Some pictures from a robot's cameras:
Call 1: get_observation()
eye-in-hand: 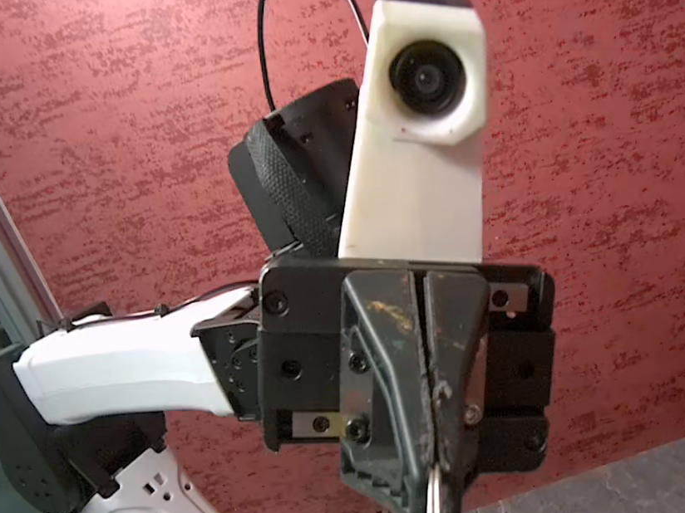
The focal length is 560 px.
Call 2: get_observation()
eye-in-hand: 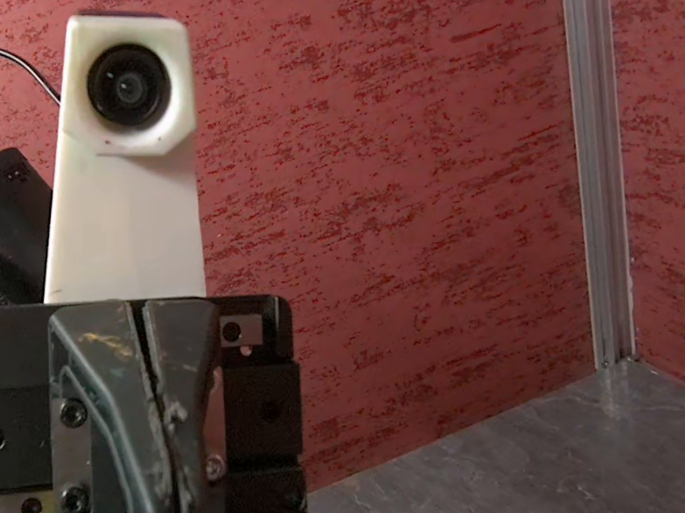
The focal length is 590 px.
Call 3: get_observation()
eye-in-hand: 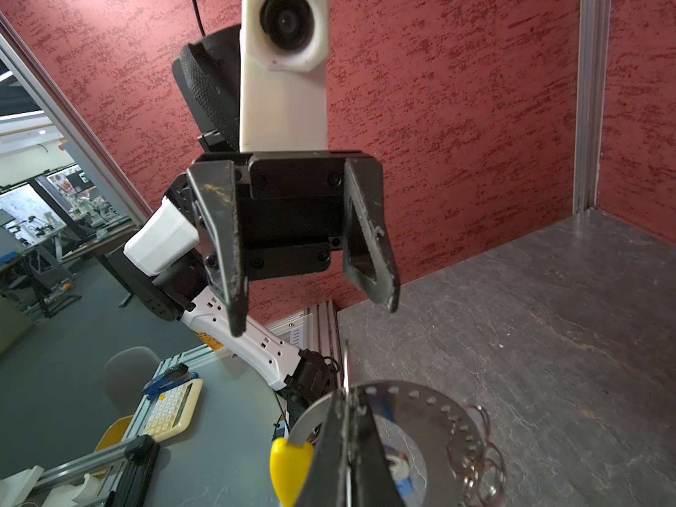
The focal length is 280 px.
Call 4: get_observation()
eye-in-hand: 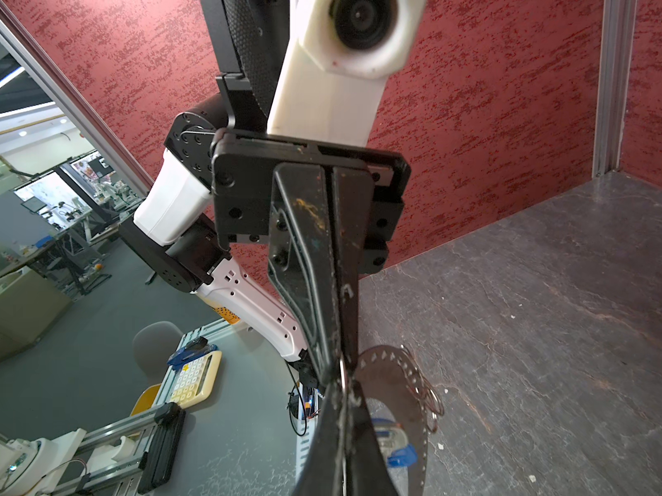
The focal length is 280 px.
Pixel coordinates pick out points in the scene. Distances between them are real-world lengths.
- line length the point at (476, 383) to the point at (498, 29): 62 cm.
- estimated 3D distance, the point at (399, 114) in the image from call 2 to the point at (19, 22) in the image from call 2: 43 cm.
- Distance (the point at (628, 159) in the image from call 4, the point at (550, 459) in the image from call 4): 66 cm.
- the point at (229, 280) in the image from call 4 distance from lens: 44 cm.
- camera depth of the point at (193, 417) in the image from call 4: 69 cm.
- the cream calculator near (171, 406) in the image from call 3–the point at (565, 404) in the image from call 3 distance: 82 cm.
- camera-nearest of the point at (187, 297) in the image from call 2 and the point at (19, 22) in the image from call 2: The point at (187, 297) in the image from call 2.
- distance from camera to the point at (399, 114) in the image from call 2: 73 cm.
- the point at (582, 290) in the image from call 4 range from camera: 49 cm.
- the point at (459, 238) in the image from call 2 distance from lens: 81 cm.
